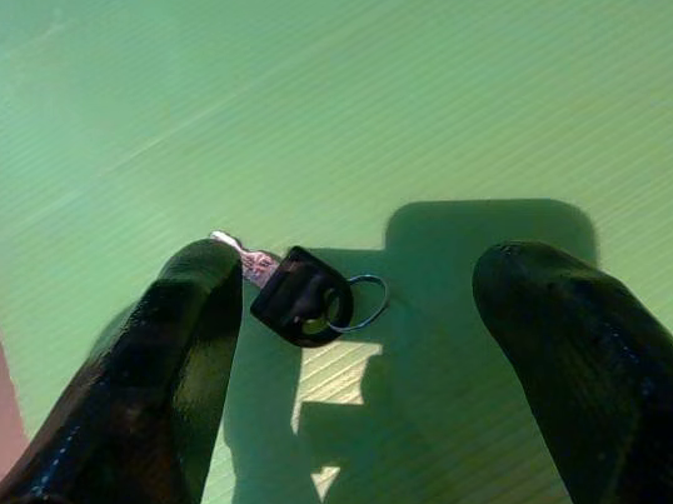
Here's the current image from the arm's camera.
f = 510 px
Depth of the surface at (234, 50) minus depth of the surface at (192, 259)?
A: 3.0 cm B: 5.7 cm
=> B
Which has the larger distance to the camera, the surface at (289, 81) or the surface at (359, 330)?
A: the surface at (289, 81) B: the surface at (359, 330)
=> A
If I drew a straight line from the surface at (190, 198) to the surface at (597, 280), how long would it be?
A: 10.0 cm B: 6.0 cm
=> A
Camera distance of the surface at (38, 19)?
A: 10.4 cm B: 16.7 cm C: 6.5 cm
=> B
